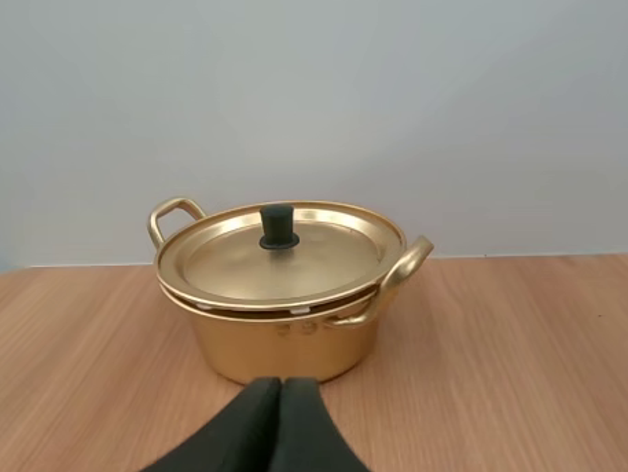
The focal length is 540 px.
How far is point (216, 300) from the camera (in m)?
0.305
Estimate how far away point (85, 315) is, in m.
0.438
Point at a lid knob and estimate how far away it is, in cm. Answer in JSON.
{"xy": [279, 237], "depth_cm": 36.1}
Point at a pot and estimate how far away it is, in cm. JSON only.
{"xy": [285, 285], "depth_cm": 31.6}
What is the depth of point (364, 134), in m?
0.453
